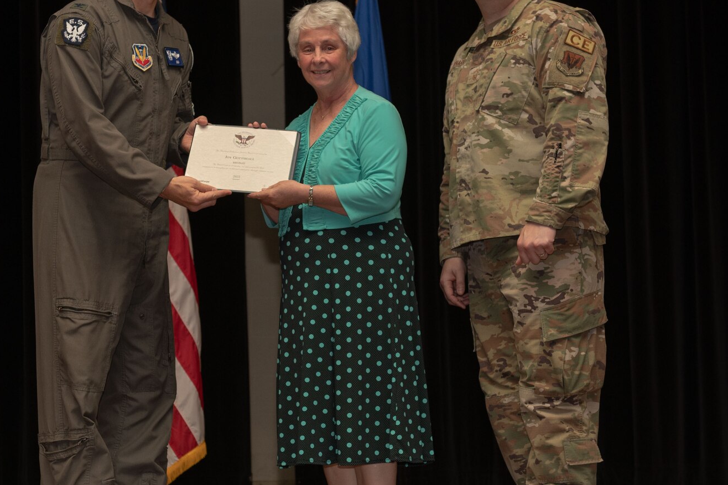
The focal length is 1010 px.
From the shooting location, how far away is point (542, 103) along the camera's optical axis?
284 cm

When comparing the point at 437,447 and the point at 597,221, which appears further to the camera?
the point at 437,447

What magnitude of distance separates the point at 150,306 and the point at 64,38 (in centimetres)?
81

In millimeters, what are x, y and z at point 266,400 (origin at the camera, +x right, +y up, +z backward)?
(-498, -808, -5173)

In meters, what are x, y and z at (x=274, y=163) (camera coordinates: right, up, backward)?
(-0.26, 0.23, -2.88)

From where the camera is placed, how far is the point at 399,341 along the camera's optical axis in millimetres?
2898

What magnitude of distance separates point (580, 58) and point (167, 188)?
1181 millimetres

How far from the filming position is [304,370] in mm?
2850

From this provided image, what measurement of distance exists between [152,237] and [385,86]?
170cm

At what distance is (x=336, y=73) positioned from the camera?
2.92 metres

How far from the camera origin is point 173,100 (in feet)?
9.93

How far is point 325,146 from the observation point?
2939 mm

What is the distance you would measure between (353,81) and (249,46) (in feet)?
7.70

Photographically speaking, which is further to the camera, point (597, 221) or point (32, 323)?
point (32, 323)

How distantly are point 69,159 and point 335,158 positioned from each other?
2.48 feet

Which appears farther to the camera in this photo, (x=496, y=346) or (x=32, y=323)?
(x=32, y=323)

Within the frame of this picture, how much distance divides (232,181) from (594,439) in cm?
123

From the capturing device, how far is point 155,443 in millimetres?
2965

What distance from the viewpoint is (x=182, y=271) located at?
166 inches

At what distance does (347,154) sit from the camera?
289cm

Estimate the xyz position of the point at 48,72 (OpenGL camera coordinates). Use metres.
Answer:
(-0.90, 0.49, -2.86)
